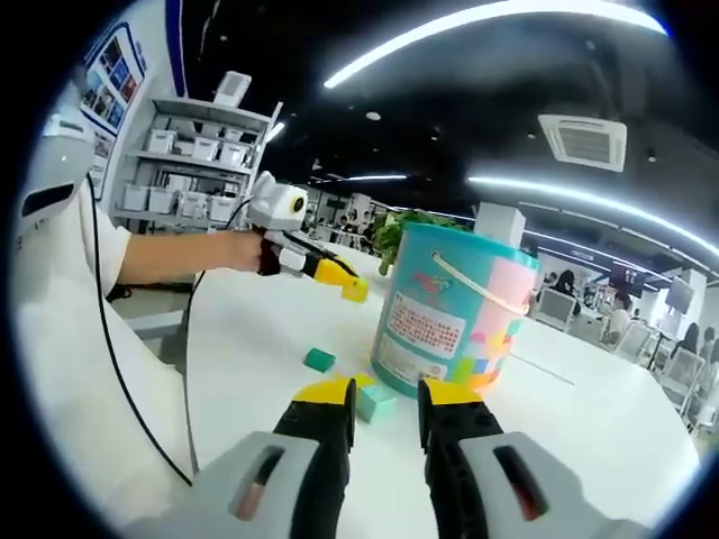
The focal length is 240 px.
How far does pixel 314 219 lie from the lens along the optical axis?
6166 millimetres

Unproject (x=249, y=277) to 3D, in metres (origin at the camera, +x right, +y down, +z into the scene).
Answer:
(-0.322, 0.010, 0.535)

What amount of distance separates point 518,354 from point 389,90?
3094 mm

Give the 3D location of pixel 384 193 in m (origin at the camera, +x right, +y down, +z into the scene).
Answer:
(0.200, -2.116, 5.958)

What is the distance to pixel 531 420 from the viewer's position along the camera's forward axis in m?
0.227

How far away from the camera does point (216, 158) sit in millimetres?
1760

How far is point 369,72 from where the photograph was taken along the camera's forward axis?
6.548 ft

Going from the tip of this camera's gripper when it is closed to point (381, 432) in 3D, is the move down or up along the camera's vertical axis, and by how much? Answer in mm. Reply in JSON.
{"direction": "down", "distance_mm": 100}

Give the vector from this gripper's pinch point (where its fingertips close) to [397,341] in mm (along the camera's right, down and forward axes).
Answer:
(13, 27, 149)

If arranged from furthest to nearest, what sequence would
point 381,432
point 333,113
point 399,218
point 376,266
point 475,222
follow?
point 475,222 → point 333,113 → point 376,266 → point 399,218 → point 381,432

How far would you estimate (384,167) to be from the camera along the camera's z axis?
5.210 metres

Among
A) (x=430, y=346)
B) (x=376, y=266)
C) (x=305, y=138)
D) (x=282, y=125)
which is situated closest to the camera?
(x=430, y=346)

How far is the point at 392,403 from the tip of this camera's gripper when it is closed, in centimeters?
11.6

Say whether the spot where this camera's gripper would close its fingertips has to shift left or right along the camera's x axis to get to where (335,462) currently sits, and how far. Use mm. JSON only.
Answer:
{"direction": "left", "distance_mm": 23}

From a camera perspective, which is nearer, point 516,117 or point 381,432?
point 381,432

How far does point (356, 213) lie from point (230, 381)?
20.059 feet

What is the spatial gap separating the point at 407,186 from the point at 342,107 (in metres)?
3.096

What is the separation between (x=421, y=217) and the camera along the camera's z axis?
2.262 ft

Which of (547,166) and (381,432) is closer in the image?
(381,432)

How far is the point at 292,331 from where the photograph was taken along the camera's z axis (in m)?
0.350

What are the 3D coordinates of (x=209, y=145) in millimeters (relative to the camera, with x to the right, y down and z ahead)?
(-1636, -1256, 1604)

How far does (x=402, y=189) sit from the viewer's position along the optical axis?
5.892m

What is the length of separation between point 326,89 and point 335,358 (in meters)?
3.251

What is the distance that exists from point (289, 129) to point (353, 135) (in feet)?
4.569

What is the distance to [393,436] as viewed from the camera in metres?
0.191

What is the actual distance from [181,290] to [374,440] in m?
2.548

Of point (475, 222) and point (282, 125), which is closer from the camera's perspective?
point (282, 125)
